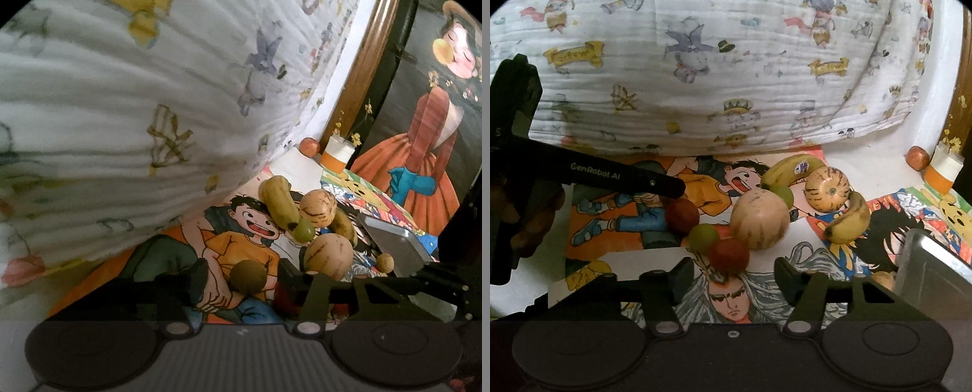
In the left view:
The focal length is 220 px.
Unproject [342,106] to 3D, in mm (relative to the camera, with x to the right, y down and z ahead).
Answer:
(318, -325, 604)

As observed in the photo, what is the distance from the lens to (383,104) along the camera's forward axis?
70.5 cm

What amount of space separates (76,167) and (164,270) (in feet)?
0.35

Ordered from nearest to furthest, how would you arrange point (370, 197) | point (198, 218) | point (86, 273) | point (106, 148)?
point (106, 148)
point (86, 273)
point (198, 218)
point (370, 197)

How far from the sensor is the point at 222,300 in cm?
15.3

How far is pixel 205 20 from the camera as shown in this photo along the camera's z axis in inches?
2.59

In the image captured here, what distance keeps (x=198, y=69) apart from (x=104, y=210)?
0.245 ft

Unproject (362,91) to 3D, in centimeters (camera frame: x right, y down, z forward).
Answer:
(38.1, -36.9, 56.2)

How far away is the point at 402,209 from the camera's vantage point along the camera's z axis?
62.7 cm

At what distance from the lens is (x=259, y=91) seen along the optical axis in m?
0.14

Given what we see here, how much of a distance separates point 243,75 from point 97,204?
0.346 feet

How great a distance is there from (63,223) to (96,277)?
65 mm

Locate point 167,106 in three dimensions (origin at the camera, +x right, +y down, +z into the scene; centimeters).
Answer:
(-3.1, -4.3, 8.2)

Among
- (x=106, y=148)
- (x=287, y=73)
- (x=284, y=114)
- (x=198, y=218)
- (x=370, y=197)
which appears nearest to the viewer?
(x=106, y=148)

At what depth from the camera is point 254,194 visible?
12.05 inches

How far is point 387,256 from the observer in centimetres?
25.9

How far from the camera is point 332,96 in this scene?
2.005 ft

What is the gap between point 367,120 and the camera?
76.4 centimetres

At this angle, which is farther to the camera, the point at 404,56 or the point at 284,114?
the point at 404,56

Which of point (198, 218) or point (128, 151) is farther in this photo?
point (198, 218)

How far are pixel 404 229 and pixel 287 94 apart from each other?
16.55 inches

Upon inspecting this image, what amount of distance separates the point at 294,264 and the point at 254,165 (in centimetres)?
11.1
